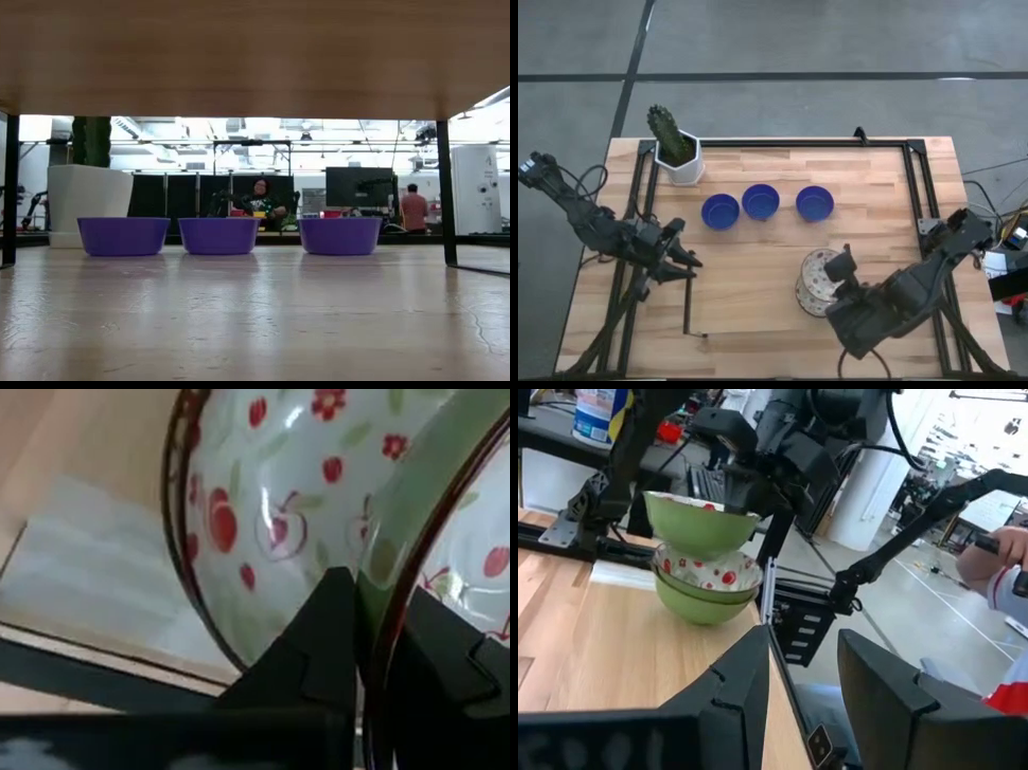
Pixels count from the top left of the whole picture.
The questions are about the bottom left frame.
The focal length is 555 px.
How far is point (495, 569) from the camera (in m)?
0.14
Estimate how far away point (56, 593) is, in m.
0.17
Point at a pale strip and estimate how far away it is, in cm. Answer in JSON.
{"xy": [105, 584], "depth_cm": 17.8}
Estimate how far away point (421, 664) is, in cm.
7.1
